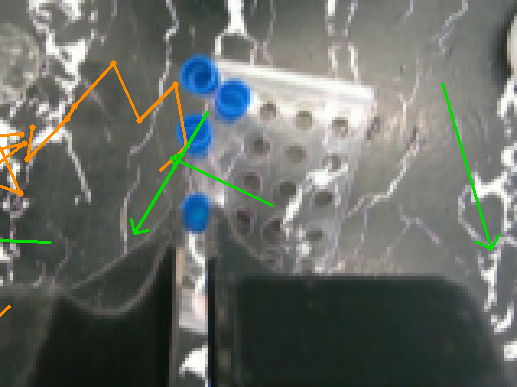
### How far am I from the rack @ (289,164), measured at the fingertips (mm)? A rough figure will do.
Around 95 millimetres, I'd say.

